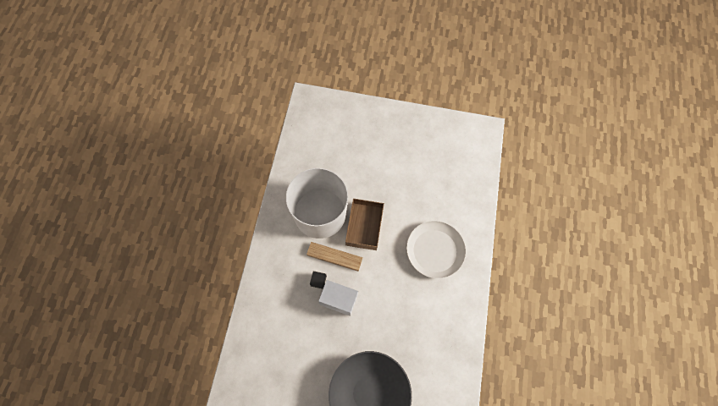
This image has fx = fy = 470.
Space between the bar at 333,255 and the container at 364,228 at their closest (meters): 0.018
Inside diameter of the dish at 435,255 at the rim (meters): 0.136
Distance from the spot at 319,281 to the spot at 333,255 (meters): 0.072
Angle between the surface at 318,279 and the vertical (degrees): 89
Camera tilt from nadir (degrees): 20
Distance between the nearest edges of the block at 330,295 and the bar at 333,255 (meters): 0.050
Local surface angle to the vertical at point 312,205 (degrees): 90
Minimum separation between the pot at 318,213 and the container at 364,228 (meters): 0.010
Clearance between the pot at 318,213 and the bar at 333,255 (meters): 0.013
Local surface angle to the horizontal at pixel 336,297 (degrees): 0
